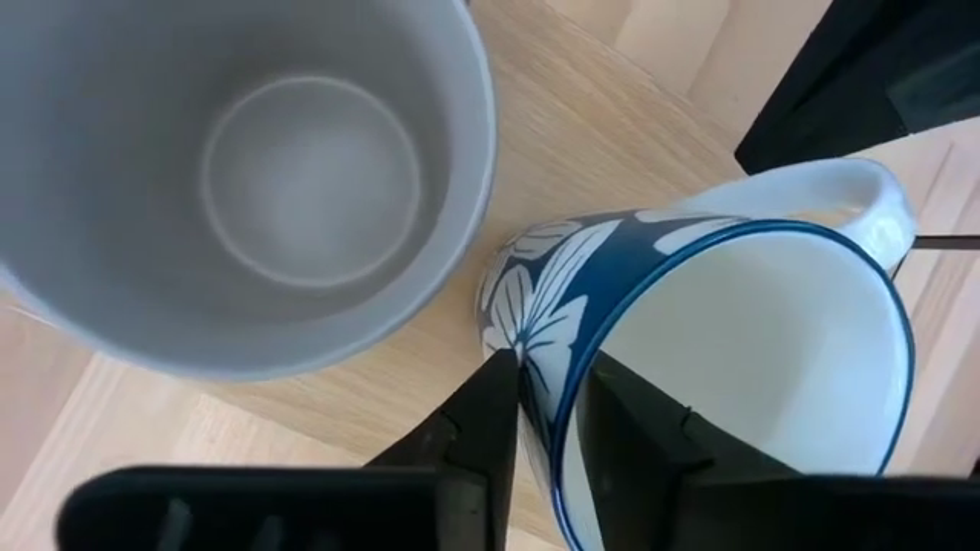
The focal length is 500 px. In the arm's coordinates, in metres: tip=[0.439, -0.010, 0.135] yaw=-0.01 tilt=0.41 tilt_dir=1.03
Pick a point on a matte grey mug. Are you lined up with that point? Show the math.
Matte grey mug: pixel (245, 169)
Where the gripper would land: (540, 366)
Error right in the image ≈ -0.084 m
Error up in the image ≈ 0.060 m
Image right, in the arm's axes = (cos(yaw), sin(yaw)) = (cos(-0.01), sin(-0.01)) = (1.000, -0.010)
Image up, in the arm's axes = (-sin(yaw), cos(yaw)) = (0.010, 1.000)
Move = error right × image right + error up × image up = -0.084 × (1.000, -0.010) + 0.060 × (0.010, 1.000) = (-0.083, 0.061) m
Goal = tip + move = (0.439, -0.010) + (-0.083, 0.061) = (0.356, 0.051) m
Length of the move = √((-0.083)² + 0.061²) = 0.103 m
Lined up (within 0.02 m)? 0.103 ≥ 0.02, so no
